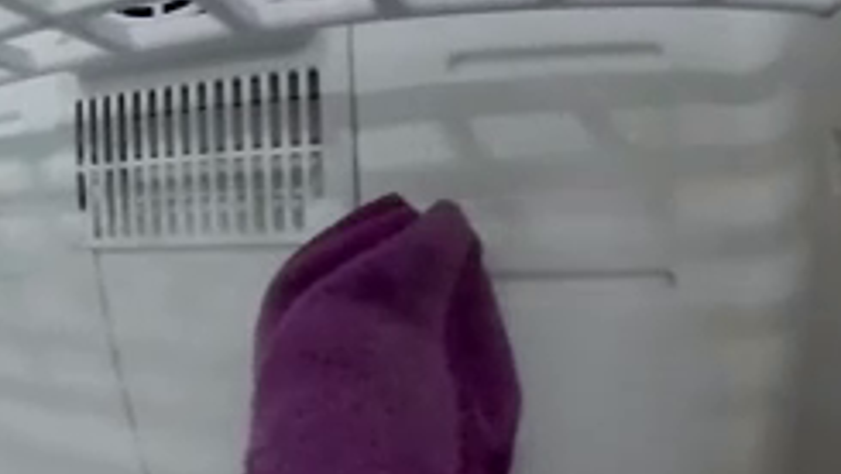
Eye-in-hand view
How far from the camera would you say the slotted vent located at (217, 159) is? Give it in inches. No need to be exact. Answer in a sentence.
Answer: In this image, the depth of the slotted vent located at (217, 159) is roughly 6 inches.
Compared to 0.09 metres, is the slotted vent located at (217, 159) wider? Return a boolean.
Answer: false
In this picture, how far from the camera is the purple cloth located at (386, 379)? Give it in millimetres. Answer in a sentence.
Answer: The depth of the purple cloth located at (386, 379) is 93 millimetres.
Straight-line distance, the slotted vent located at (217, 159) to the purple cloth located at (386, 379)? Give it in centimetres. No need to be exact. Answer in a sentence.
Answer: A string stretched from the slotted vent located at (217, 159) to the purple cloth located at (386, 379) would measure 9 centimetres.
